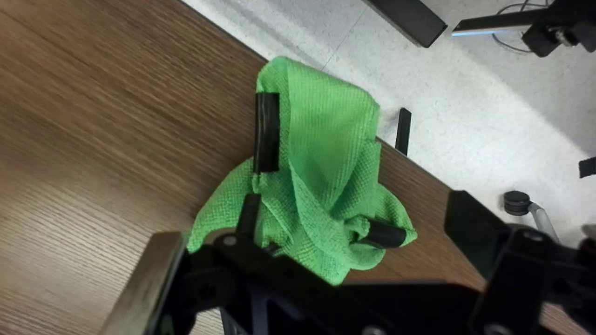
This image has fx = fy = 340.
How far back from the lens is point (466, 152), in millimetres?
1031

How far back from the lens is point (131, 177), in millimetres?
233

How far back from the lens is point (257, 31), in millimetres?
900

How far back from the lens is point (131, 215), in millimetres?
243

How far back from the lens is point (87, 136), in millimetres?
222

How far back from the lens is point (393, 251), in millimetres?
264

